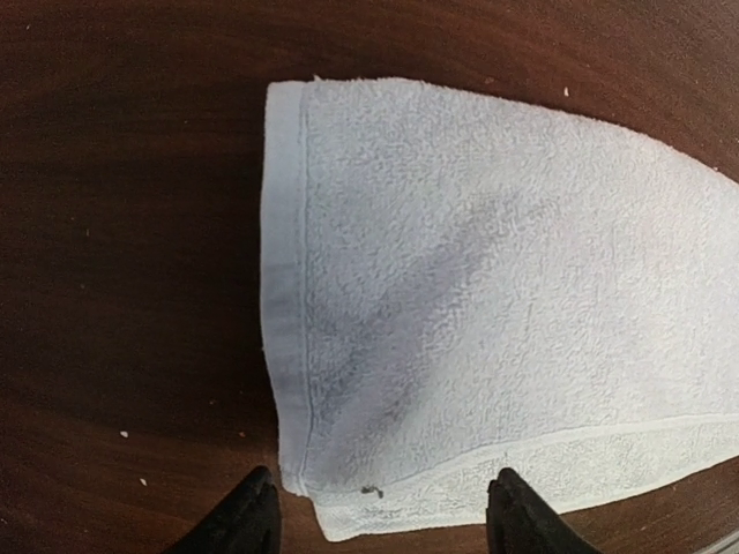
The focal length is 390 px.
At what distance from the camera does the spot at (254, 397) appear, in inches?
5.2 inches
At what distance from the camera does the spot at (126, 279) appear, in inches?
4.8 inches
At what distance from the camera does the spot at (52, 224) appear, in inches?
4.5 inches
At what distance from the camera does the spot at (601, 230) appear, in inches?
5.8 inches
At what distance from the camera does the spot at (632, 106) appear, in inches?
6.0 inches
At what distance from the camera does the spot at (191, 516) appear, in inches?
5.2 inches
